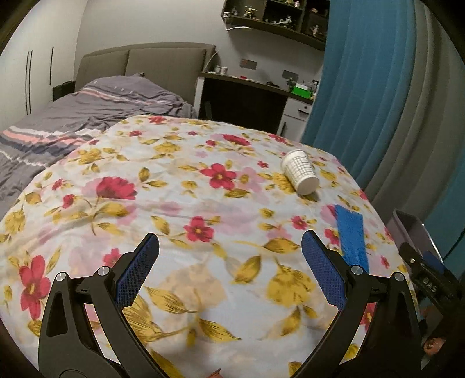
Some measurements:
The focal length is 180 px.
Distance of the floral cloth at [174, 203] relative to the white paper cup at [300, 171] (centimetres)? Best guess: 24.0 centimetres.
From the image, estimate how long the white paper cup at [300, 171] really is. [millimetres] I'd say 100 millimetres.
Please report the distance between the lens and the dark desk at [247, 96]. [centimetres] The camera is 140.8 centimetres from the dark desk at [247, 96].
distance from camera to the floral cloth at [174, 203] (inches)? The depth is 10.0 inches.
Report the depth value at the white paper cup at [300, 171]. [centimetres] Roughly 32.9 centimetres from the viewpoint.
